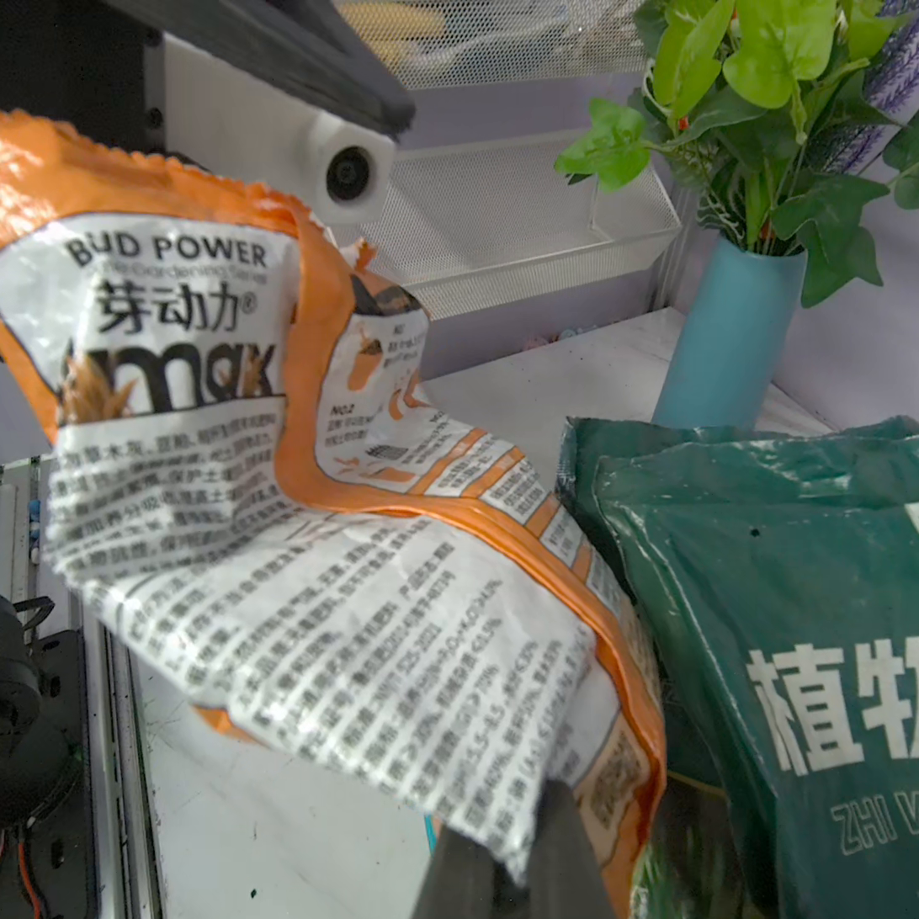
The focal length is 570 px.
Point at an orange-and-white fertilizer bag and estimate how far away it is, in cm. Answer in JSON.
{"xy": [326, 552], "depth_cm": 9.4}
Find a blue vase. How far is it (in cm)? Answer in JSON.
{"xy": [730, 345], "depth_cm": 47.9}
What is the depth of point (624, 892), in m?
0.094
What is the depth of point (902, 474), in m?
0.175
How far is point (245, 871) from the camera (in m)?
0.347
